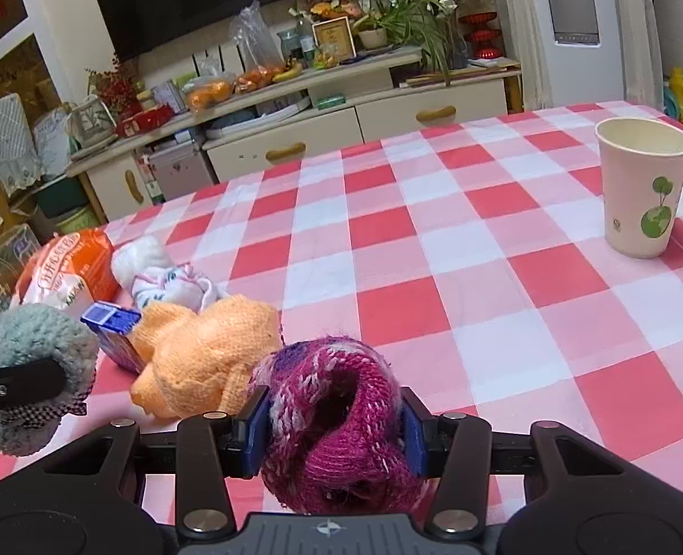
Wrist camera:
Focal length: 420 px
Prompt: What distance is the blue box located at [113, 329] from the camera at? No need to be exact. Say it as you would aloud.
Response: Two hundred forty-seven millimetres.

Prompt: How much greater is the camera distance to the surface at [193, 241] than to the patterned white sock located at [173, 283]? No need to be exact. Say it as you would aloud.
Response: One hundred forty-seven millimetres.

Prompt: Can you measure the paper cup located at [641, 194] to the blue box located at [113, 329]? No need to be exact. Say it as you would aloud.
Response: Three hundred forty-five millimetres.

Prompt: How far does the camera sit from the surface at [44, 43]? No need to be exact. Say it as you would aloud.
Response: One thousand three hundred seventy-five millimetres.

